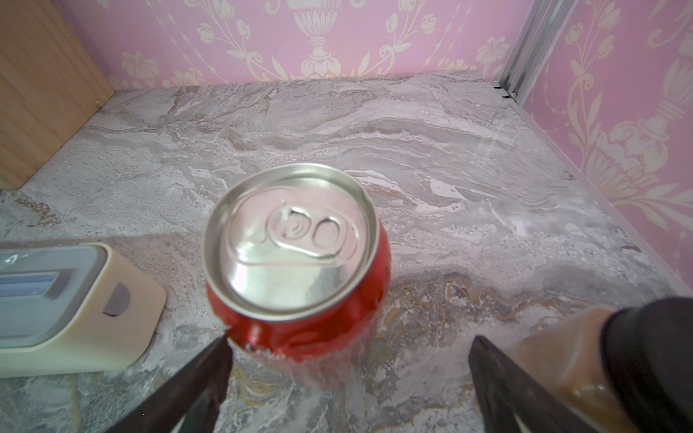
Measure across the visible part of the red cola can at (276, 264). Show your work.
Real size ≈ 5.8 cm
Opposite edges: (203, 243), (384, 296)
Size in pixels = √((384 − 203)² + (296 − 243)²) = 189 px
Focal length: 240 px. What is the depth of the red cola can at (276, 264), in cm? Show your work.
Distance from the camera = focal length × real size / size in pixels = 240 × 5.8 / 189 = 7.4 cm
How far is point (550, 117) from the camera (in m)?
0.366
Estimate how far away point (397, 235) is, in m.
0.211
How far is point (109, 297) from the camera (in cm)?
13.3
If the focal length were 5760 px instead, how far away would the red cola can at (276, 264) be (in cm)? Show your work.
Distance from the camera = focal length × real size / size in pixels = 5760 × 5.8 / 189 = 176.8 cm
